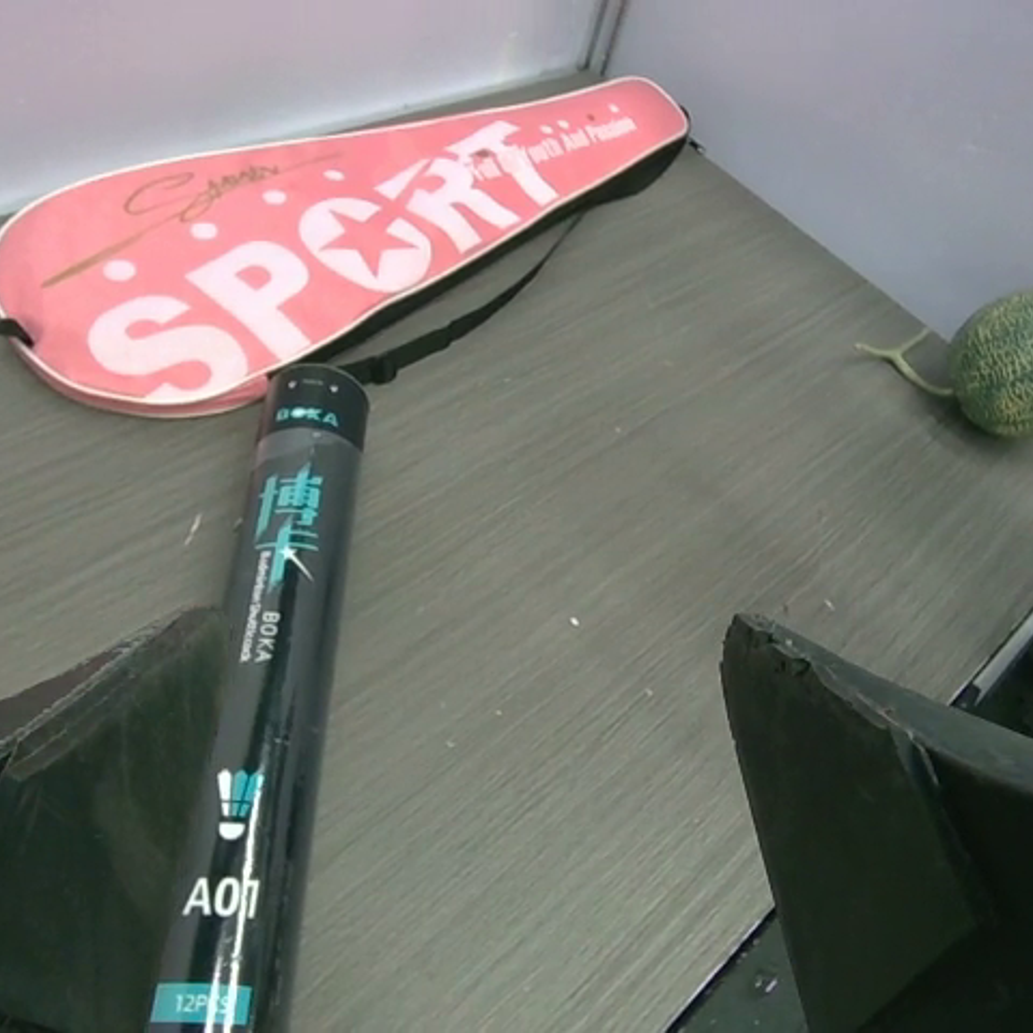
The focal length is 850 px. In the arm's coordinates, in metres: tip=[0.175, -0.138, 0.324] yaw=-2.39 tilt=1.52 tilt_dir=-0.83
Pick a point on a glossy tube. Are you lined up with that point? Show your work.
Glossy tube: pixel (224, 980)
Where the gripper would land if lowered vertically: (355, 951)
Gap right in the image ≈ -0.054 m
Gap up in the image ≈ -0.022 m
Image right, in the arm's axes = (cos(yaw), sin(yaw)) = (cos(-2.39), sin(-2.39)) = (-0.731, -0.683)
Image up, in the arm's axes = (-sin(yaw), cos(yaw)) = (0.683, -0.731)
Move = gap right × image right + gap up × image up = -0.054 × (-0.731, -0.683) + (-0.022) × (0.683, -0.731) = (0.024, 0.053) m
New position = tip + move = (0.175, -0.138) + (0.024, 0.053) = (0.199, -0.085) m
Length of the move = √(0.024² + 0.053²) = 0.058 m
Lined up (within 0.02 m)? 0.058 ≥ 0.02, so no
